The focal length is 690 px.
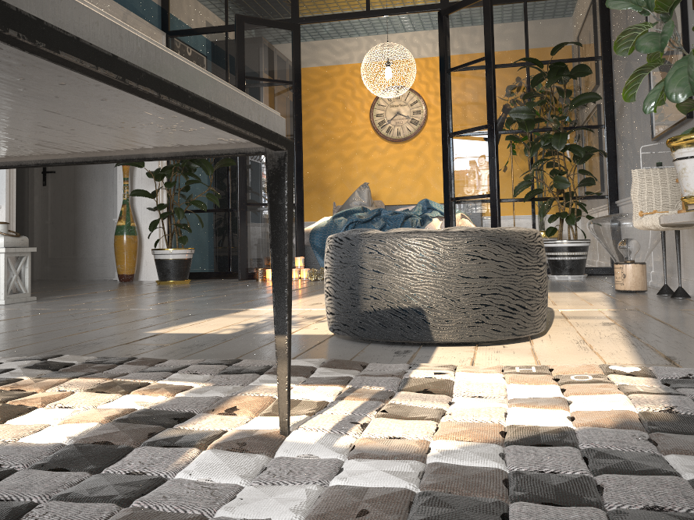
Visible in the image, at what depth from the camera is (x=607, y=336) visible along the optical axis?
221cm

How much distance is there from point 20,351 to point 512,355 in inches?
56.9

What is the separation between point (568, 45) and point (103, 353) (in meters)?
4.91

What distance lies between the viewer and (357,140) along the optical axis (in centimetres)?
878

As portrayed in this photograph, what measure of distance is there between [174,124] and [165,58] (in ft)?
0.57

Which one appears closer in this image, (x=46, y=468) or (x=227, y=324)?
(x=46, y=468)

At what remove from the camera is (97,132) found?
87cm

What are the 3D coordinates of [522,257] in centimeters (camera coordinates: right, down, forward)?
(52, -1, 206)

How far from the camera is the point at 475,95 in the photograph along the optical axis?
5.57 metres

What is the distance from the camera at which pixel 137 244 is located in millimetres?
6173

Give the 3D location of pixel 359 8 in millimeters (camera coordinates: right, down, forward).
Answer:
(114, -2254, 6045)

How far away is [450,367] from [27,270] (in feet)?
10.9

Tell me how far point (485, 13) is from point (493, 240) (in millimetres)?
3965

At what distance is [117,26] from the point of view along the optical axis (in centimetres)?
57

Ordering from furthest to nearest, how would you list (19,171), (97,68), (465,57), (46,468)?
1. (19,171)
2. (465,57)
3. (46,468)
4. (97,68)

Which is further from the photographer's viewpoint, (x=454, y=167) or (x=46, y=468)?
(x=454, y=167)

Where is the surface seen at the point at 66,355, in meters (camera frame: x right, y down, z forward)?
(-0.74, 0.25, 1.84)

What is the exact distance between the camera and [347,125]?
881 cm

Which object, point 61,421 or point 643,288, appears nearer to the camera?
point 61,421

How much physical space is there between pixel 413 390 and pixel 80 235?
6274mm

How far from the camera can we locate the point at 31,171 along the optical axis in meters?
6.95

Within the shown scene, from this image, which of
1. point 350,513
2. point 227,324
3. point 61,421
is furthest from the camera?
point 227,324

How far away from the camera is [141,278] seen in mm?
6396
